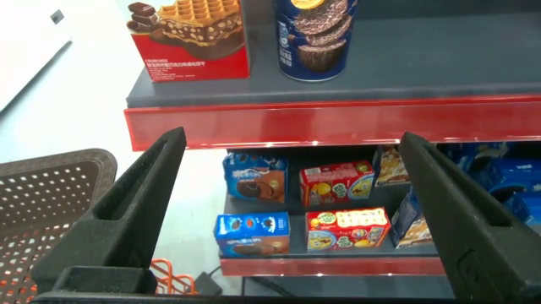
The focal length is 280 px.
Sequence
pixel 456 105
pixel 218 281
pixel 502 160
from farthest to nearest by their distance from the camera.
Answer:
pixel 218 281, pixel 502 160, pixel 456 105

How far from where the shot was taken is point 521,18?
29.2cm

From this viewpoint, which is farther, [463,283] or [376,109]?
[376,109]

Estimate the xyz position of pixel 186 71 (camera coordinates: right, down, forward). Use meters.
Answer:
(-0.072, -0.072, 0.237)

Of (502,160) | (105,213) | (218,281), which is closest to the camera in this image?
(105,213)

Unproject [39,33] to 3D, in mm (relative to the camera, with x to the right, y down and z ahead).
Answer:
(-1445, -761, 1708)

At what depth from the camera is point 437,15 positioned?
0.30 metres

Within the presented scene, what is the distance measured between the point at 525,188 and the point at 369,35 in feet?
1.39

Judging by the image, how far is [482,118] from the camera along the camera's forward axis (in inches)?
8.92

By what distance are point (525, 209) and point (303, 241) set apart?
37.6 centimetres

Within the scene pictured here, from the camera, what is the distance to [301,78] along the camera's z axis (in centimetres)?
23.5

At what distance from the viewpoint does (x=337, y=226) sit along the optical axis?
0.46 metres

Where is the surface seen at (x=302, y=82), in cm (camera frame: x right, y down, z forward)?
(2.8, -6.3, 23.8)

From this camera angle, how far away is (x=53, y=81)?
1650 mm

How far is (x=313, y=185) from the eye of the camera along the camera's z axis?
53.0 cm

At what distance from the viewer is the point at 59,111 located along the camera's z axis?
1491 millimetres

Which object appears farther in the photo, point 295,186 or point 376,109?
point 295,186

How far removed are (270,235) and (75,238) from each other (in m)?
0.40

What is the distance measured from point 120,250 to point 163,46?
0.19 meters

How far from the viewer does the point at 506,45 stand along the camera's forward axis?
0.858ft

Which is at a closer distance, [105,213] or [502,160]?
[105,213]

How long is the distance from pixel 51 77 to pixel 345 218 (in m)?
1.99

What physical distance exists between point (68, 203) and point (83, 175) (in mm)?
46
